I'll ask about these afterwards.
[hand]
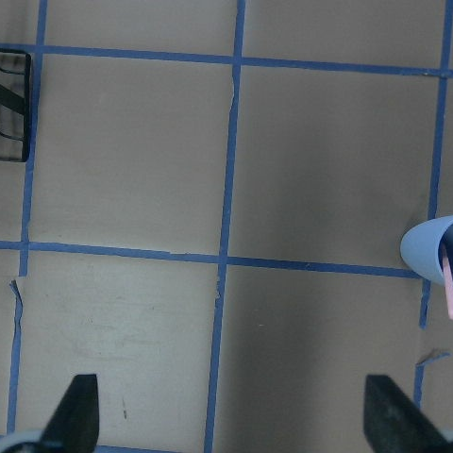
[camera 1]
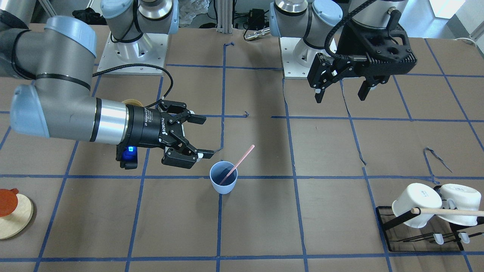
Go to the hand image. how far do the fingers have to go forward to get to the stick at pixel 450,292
roughly 25.2 cm

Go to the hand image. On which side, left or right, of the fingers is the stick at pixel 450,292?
right

